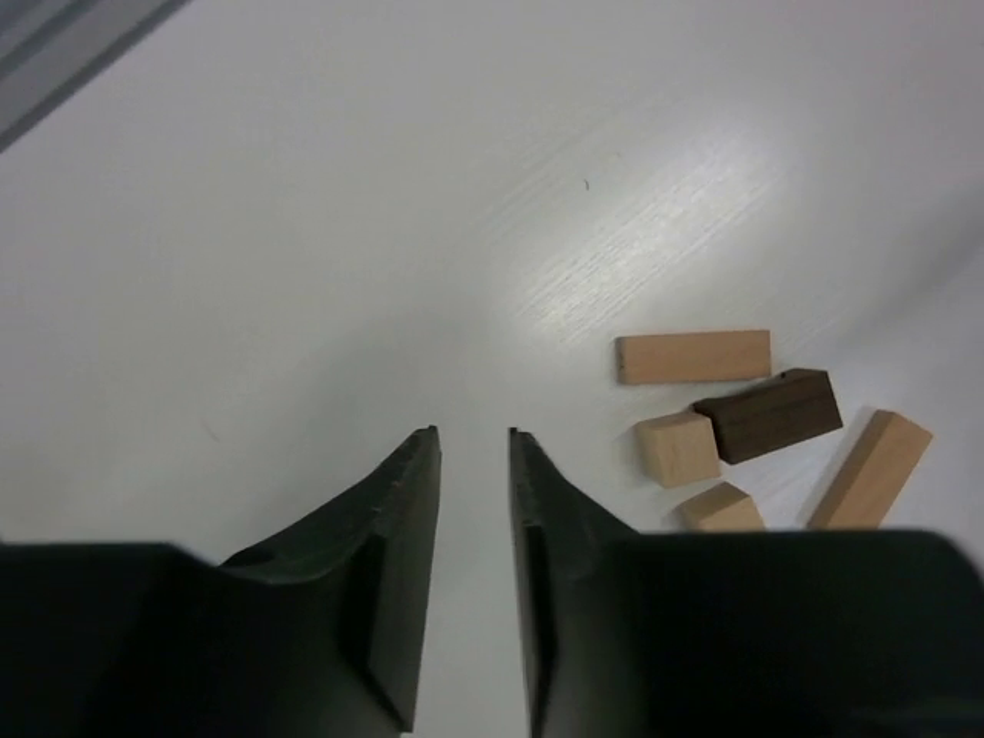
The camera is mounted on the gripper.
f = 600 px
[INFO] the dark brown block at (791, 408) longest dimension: 6.1 cm
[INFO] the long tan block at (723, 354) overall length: 7.7 cm
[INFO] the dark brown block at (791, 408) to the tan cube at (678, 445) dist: 5.8 cm
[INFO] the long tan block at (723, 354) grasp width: 2.3 cm
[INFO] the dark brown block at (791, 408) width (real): 3.3 cm
